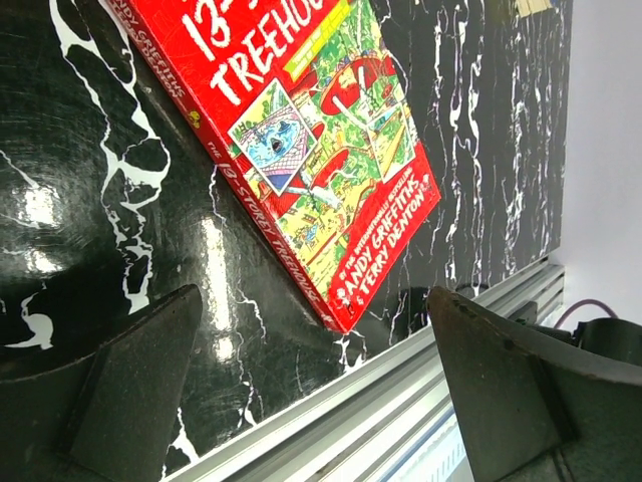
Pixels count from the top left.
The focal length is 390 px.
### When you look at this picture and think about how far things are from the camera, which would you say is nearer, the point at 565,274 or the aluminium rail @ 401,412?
aluminium rail @ 401,412

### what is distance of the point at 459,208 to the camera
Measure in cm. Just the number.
36.9

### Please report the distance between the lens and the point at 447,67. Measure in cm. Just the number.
33.0

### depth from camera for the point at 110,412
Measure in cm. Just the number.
8.4

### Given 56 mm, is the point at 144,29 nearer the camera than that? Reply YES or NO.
NO

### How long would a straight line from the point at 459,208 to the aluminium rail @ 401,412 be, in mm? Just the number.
190

